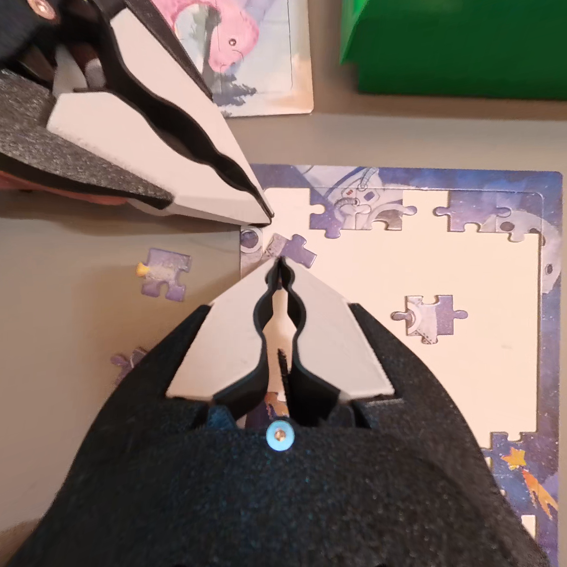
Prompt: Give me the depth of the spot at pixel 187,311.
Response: Roughly 15.7 centimeters.

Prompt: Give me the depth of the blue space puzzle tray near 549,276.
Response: Roughly 16.1 centimeters.

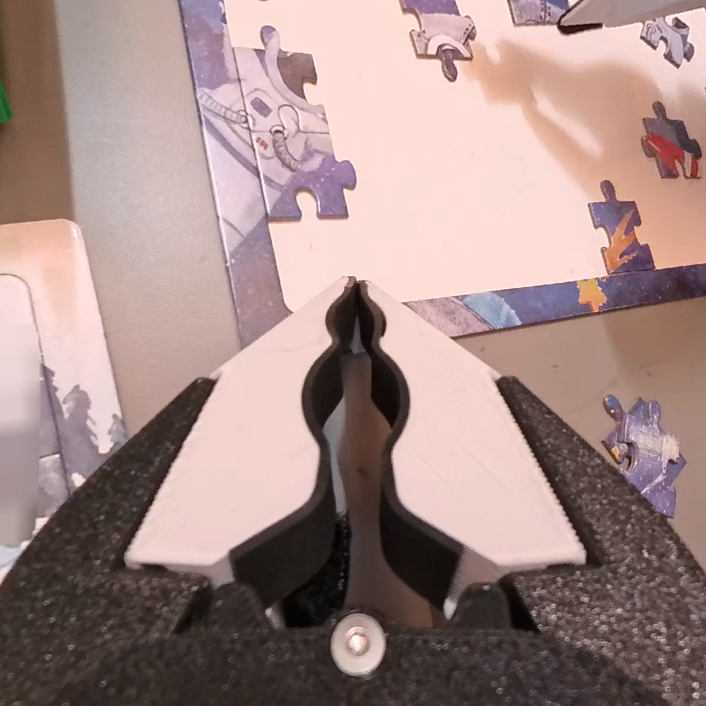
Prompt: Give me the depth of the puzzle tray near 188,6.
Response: Roughly 15.4 centimeters.

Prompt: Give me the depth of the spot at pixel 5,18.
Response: Roughly 13.5 centimeters.

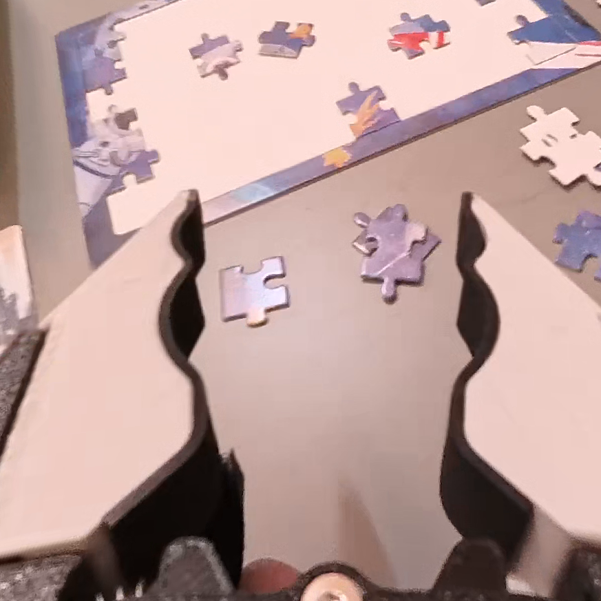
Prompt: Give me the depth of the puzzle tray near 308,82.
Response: Roughly 31.7 centimeters.

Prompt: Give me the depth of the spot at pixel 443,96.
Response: Roughly 28.9 centimeters.

